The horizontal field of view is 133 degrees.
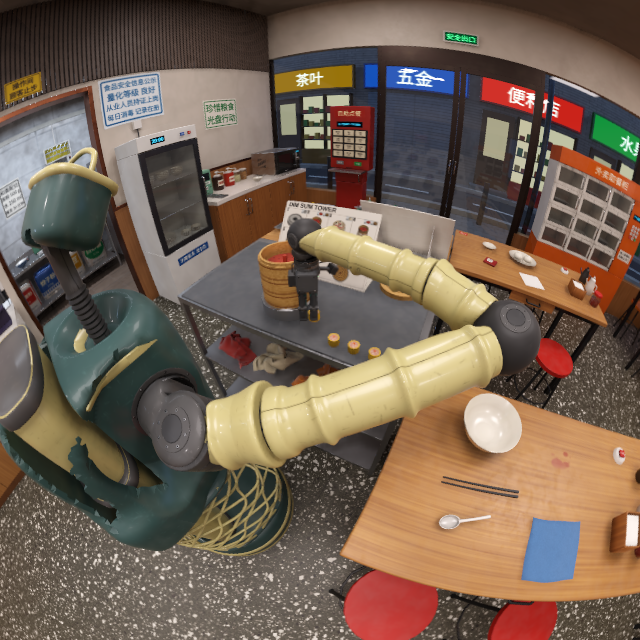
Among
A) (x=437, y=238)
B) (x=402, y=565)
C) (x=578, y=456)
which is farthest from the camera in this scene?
(x=437, y=238)

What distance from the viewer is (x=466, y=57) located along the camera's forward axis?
154.9 centimetres

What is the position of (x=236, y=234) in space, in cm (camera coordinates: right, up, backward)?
(-83.3, 85.3, -257.6)

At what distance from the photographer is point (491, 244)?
5.153ft

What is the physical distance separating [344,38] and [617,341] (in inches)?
179.95

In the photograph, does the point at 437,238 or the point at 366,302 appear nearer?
the point at 366,302

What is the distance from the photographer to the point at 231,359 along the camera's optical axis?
1287 mm

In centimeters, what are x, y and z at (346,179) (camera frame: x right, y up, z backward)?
(30.8, 163.4, -291.4)

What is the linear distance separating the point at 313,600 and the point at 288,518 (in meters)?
0.440

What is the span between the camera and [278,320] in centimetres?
92.1

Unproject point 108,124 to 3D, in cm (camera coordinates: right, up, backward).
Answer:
(-170.7, 157.8, -134.9)

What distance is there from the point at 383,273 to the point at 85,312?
528mm

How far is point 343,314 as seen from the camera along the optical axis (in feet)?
3.074

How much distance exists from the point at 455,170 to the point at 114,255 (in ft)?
14.419

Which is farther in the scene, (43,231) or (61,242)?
(61,242)

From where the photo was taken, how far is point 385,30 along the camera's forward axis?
1681 mm

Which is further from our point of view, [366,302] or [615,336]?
[615,336]

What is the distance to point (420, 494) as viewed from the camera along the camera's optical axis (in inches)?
21.84

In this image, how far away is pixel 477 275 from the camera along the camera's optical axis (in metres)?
1.318

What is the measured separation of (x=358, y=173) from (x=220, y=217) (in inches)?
60.19

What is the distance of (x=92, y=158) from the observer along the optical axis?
0.260 m

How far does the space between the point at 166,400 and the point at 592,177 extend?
3.231m

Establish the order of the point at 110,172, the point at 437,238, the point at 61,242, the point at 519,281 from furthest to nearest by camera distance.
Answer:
1. the point at 110,172
2. the point at 519,281
3. the point at 437,238
4. the point at 61,242
